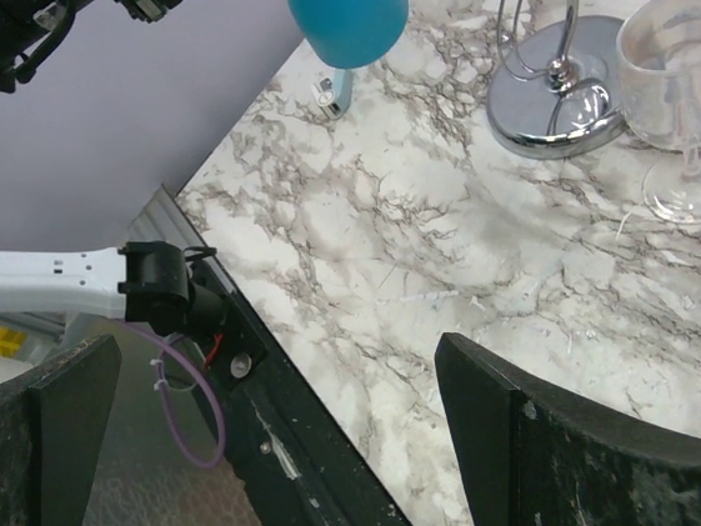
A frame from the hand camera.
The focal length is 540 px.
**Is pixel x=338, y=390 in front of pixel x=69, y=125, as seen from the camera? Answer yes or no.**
Yes.

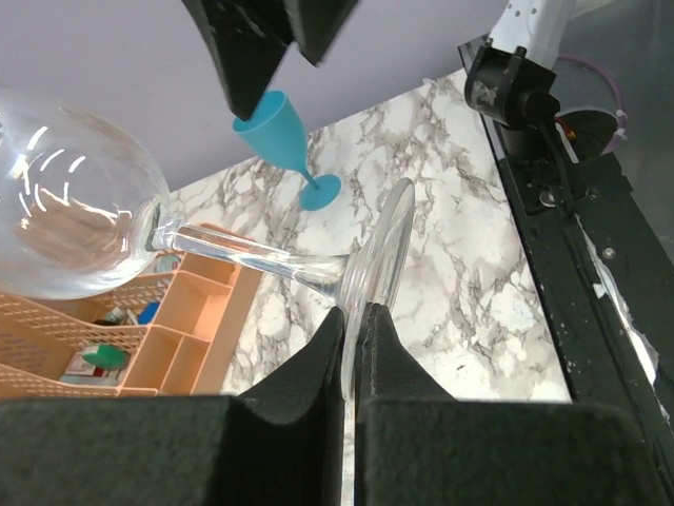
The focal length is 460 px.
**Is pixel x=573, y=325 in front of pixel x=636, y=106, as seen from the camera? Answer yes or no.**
Yes.

